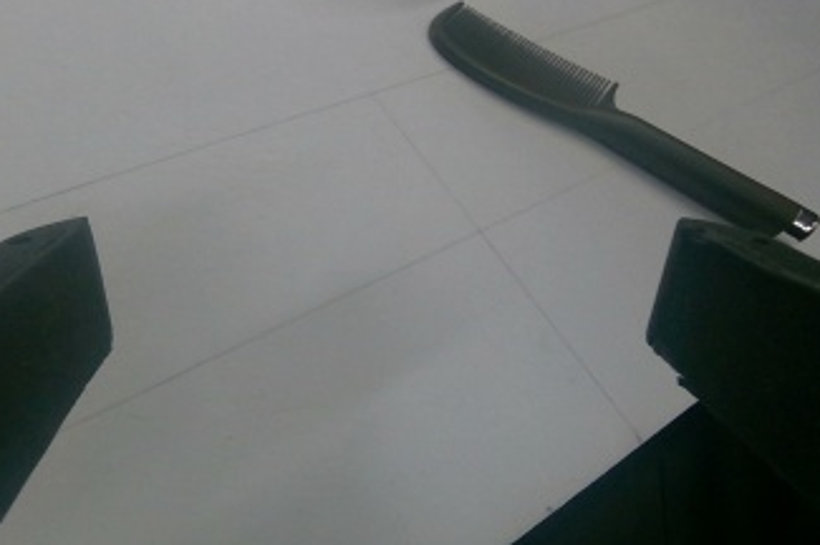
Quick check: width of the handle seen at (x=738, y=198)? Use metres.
Close to 0.020 metres.
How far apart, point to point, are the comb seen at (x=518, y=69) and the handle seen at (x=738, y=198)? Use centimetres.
Best guess: 12.7 centimetres.
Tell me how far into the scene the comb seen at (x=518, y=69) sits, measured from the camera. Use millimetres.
Around 297 millimetres.
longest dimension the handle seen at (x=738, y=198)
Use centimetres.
I'd put the handle seen at (x=738, y=198) at 12.0 centimetres.
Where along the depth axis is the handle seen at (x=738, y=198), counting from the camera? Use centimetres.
It's 26.2 centimetres away.
